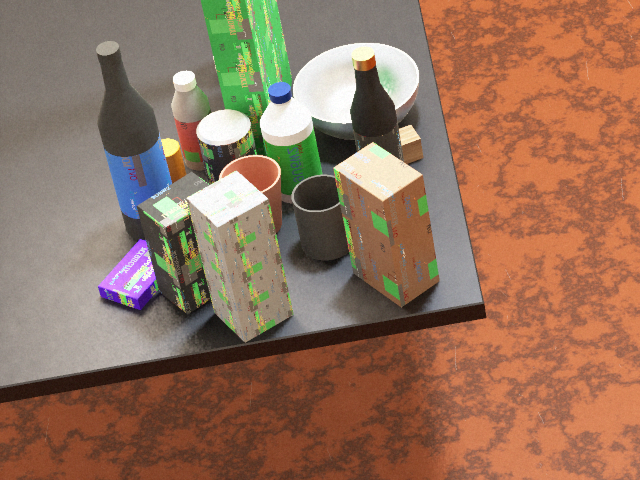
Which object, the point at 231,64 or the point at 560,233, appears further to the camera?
the point at 560,233

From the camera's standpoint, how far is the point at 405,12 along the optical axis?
11.682ft

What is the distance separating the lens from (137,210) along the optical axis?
10.600 feet

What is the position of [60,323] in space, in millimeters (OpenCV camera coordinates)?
(-340, 110, 3171)

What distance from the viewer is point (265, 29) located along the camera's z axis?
3.29 metres

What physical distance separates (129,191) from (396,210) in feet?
1.34

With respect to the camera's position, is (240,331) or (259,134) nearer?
(240,331)

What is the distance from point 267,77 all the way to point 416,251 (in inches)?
14.85

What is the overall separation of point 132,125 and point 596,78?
5.026ft

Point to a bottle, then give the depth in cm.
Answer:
(289, 138), 320.2 cm

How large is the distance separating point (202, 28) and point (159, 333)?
0.65 meters

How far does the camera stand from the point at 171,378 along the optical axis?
4.05 m

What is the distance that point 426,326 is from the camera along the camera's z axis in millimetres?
3099

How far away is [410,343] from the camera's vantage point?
4023 millimetres

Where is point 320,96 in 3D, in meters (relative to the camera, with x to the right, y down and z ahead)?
(0.001, -0.202, 3.410)

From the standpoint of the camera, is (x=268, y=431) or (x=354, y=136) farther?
(x=268, y=431)

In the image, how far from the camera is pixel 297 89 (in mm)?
3371

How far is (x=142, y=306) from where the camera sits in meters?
3.17
